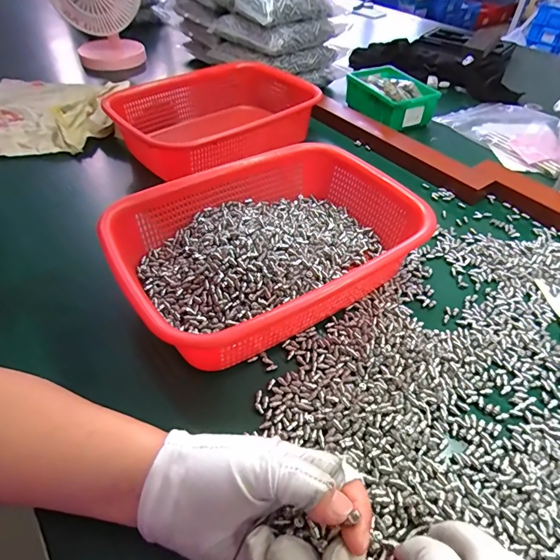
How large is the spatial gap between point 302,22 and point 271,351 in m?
0.622

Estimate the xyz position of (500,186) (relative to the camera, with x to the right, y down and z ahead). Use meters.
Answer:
(0.290, -0.123, 0.512)

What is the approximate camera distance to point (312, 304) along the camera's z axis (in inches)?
11.69

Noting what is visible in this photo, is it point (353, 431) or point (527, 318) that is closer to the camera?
point (353, 431)

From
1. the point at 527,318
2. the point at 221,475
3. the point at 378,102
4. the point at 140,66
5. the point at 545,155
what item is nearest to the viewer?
the point at 221,475

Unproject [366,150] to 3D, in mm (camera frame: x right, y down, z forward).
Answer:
(137, -204, 612)

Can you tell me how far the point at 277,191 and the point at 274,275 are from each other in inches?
6.17

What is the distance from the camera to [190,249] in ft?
1.287

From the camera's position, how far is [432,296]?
0.395m

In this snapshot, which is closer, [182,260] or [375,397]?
[375,397]

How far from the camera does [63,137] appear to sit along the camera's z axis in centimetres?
58.9

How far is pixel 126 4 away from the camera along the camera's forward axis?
32.00 inches

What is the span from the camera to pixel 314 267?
1.282ft

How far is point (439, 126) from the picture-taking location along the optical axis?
0.673 meters

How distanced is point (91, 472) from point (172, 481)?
0.175 ft

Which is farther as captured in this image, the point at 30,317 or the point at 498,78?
the point at 498,78

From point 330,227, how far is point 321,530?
0.315 m

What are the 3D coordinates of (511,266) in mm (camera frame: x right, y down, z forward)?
(250, -15, 420)

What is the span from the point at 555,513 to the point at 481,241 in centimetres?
28.3

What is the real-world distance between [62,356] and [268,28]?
23.27 inches

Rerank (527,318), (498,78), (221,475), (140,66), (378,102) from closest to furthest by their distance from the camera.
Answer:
1. (221,475)
2. (527,318)
3. (378,102)
4. (498,78)
5. (140,66)

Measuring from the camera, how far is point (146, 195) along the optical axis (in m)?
0.390

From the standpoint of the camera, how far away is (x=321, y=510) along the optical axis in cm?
19.3
